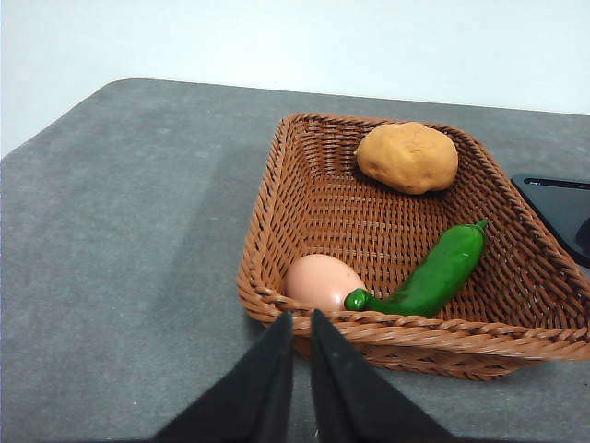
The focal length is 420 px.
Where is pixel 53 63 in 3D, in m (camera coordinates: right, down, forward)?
(-0.402, -0.257, 0.680)

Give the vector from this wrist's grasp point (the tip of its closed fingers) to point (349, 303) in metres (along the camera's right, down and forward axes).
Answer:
(0.023, 0.011, 0.085)

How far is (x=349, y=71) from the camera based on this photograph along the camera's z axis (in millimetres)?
697

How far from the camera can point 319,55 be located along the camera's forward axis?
682 mm

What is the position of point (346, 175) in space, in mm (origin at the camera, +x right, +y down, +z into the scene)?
(46, -48, 438)

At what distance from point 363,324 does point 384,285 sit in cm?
10.3

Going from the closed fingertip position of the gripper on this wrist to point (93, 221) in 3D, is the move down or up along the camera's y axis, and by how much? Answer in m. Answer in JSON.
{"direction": "up", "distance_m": 0.030}

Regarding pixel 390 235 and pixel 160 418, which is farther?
pixel 390 235

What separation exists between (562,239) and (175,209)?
350mm

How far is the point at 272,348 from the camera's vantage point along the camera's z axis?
9.7 centimetres

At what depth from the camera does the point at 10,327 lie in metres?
0.254

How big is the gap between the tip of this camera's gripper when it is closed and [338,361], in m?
0.034

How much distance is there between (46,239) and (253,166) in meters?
0.212

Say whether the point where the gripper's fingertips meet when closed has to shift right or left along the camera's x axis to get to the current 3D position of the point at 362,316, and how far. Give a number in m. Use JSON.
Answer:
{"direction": "right", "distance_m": 0.028}

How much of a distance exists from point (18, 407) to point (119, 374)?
0.159 ft

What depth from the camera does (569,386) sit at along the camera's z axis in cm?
25.4

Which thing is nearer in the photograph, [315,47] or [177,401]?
[177,401]

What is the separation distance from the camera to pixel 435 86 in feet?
2.342

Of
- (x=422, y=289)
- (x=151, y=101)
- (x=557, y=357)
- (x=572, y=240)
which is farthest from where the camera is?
(x=151, y=101)

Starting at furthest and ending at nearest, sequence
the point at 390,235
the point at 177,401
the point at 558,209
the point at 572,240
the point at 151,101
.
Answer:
the point at 151,101, the point at 558,209, the point at 572,240, the point at 390,235, the point at 177,401

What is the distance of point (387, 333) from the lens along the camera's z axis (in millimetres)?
198

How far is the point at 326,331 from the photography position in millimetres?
105

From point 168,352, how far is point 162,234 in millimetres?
122

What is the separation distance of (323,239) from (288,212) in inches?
1.63

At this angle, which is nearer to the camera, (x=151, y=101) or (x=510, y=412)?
(x=510, y=412)

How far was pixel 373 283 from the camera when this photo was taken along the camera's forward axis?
0.986 ft

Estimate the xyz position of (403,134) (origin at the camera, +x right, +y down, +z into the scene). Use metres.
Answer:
(0.092, -0.079, 0.379)
